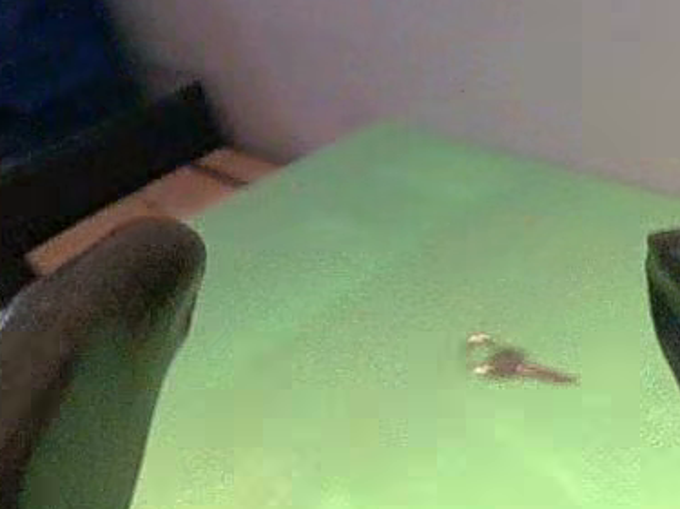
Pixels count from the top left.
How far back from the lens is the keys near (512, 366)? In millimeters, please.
446

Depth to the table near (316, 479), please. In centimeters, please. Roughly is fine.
41

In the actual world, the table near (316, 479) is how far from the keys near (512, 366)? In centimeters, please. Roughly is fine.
13

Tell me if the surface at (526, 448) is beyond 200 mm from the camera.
Yes

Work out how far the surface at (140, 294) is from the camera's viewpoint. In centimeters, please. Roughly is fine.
8

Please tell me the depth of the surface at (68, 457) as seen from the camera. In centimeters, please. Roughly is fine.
7

